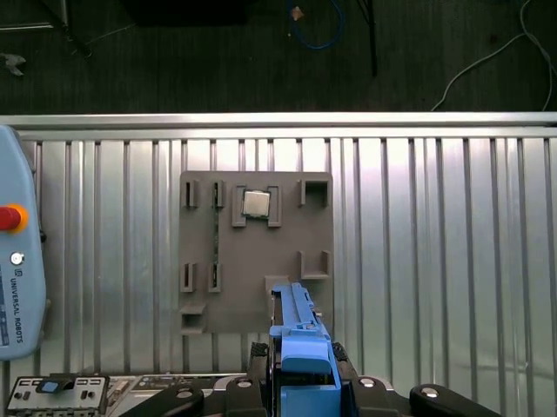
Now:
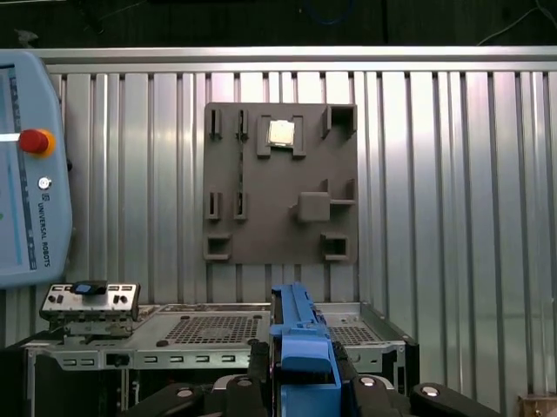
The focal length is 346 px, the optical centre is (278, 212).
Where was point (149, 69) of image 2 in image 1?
[124, 136]
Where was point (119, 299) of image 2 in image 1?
[87, 394]
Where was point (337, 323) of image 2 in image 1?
hidden
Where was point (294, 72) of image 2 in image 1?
[270, 139]
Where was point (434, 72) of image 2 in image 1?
[410, 138]
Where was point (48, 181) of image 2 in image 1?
[20, 256]
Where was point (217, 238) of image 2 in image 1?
[191, 313]
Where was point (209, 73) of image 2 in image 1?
[185, 140]
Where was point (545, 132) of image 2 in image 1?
[519, 197]
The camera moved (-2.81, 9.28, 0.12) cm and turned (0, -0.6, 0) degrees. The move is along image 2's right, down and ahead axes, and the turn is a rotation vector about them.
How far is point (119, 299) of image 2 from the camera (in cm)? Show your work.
In image 1: (87, 394)
Lens distortion: small
Corrected for the turn = (87, 394) rotated by (0, 0.6, 0) degrees = (92, 393)
Parallax in y = 393 - 299 = 94 px
Pixels from centre = 393 - 212 = 181 px
Depth = (focal length * move down - pixels from centre * move ahead) / parallax = (346 * 9.28 - 181 * 0.12) / 94 = (3210.88 - 21.72) / 94 = 3189.16 / 94 = 33.9 cm
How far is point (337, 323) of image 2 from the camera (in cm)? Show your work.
In image 1: hidden, so can't triangulate
Depth: about 40.1 cm
